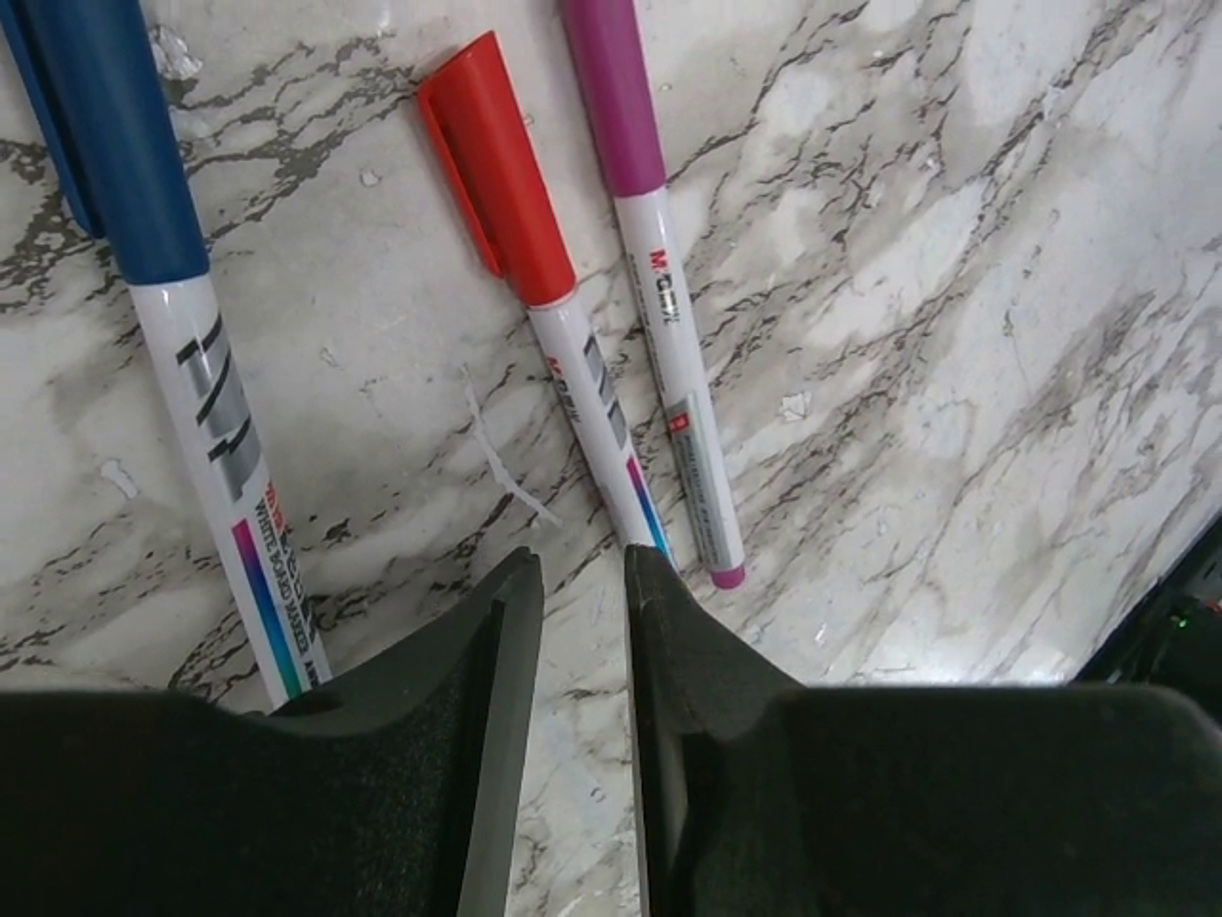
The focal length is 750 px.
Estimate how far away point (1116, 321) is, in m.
0.29
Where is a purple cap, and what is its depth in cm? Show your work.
Position in the image: (604, 37)
Endpoints: (586, 101), (648, 88)
Apparent size = sqrt((648 - 586)^2 + (101 - 88)^2) = 63 px
Real size ≈ 1.1 cm
Distance from the camera = focal length * real size / apparent size = 750 * 1.1 / 63 = 13.1 cm
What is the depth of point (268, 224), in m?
0.11
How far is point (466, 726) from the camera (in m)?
0.08
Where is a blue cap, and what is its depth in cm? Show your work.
Position in the image: (83, 52)
Endpoints: (51, 151), (169, 119)
Apparent size = sqrt((169 - 51)^2 + (151 - 119)^2) = 122 px
Real size ≈ 1.4 cm
Distance from the camera = focal length * real size / apparent size = 750 * 1.4 / 122 = 8.6 cm
